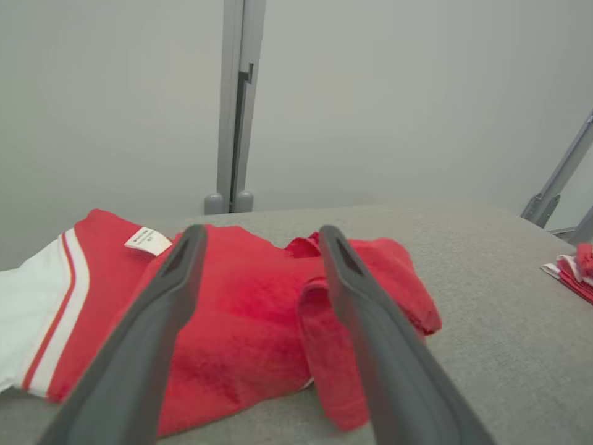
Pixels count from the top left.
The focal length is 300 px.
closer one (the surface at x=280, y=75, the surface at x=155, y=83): the surface at x=155, y=83
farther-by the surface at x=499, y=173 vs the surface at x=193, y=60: 45.8 centimetres
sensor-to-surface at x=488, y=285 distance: 32.1 centimetres
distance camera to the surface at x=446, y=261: 34.5 centimetres
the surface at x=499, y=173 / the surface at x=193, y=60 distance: 91.6 centimetres
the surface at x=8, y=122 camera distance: 42.5 centimetres
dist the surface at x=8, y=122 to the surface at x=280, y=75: 46.0 centimetres
